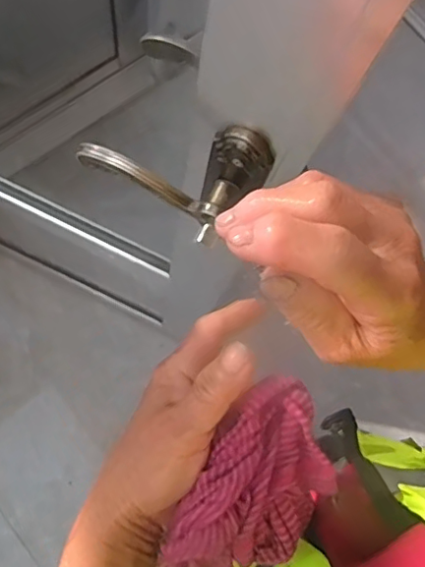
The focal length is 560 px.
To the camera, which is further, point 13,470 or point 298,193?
point 13,470

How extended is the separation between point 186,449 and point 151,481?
2.3cm

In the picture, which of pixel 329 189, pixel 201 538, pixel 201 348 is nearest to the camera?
pixel 329 189

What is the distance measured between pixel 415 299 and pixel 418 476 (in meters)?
0.189

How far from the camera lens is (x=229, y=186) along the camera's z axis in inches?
14.06

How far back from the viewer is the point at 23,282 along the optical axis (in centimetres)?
129.9

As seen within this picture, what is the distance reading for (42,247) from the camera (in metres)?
1.157

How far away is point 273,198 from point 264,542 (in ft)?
0.573

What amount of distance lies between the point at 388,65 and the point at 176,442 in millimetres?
1607

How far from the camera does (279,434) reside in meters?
0.287

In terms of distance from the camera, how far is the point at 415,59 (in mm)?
1586

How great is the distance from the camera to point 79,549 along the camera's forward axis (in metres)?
0.288

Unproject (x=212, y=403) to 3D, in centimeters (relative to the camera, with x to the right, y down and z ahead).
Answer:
(0.0, 6.0, 28.2)

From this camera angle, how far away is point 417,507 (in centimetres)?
30.9

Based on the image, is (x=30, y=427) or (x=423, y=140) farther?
(x=423, y=140)

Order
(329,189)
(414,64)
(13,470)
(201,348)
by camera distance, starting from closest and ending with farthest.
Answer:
(329,189) → (201,348) → (13,470) → (414,64)

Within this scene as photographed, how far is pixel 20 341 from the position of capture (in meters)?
1.250

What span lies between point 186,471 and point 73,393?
102.0cm

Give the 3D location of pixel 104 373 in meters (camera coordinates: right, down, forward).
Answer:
(-0.245, 0.205, 1.279)

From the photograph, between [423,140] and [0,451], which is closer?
[0,451]

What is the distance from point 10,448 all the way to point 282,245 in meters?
1.167

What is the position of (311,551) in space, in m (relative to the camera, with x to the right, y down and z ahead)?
(0.052, 0.141, 0.301)

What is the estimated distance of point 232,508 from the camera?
277mm
